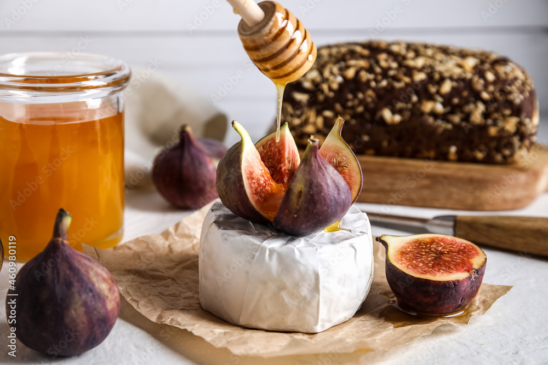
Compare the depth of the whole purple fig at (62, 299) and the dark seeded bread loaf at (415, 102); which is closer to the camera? whole purple fig
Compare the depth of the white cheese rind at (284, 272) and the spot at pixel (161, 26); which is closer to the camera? white cheese rind at (284, 272)
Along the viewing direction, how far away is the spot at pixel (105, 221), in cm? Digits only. 45.8
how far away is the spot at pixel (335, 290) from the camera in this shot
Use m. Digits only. 0.374
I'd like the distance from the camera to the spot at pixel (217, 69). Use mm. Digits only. 749
